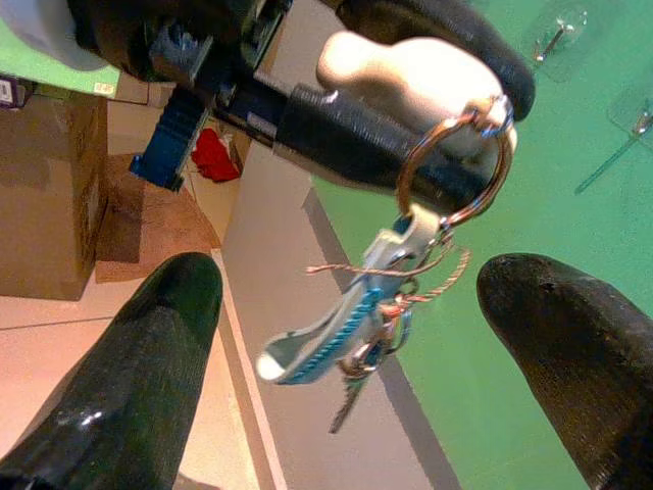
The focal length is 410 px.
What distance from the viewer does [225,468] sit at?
2.669 ft

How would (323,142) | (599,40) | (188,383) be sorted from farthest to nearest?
(599,40), (323,142), (188,383)

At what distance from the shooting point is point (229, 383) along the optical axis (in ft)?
2.971

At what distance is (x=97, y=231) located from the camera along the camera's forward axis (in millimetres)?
1022

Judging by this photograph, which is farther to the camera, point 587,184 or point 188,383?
point 587,184

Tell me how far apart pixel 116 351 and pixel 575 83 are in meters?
0.329

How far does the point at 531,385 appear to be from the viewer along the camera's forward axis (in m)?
0.084

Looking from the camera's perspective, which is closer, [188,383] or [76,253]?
[188,383]

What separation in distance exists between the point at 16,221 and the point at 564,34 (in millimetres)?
943

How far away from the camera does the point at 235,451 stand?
32.84 inches

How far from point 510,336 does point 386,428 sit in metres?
0.428

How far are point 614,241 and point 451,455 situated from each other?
0.235m

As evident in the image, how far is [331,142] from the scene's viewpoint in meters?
0.101

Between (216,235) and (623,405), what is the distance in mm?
1140

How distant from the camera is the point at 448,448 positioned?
0.375m

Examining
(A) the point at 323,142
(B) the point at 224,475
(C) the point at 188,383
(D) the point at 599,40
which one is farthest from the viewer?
(B) the point at 224,475

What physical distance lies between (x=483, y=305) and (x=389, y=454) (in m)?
0.432

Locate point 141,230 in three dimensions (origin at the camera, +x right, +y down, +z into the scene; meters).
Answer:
(-0.482, -0.022, 1.075)

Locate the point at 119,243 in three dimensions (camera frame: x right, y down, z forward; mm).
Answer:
(-514, 12, 1027)

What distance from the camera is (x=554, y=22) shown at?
11.80 inches

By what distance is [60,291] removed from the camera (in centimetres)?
90.1

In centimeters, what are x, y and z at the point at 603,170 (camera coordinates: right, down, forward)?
(18.4, -4.5, 27.0)

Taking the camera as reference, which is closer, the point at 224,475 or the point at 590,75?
the point at 590,75
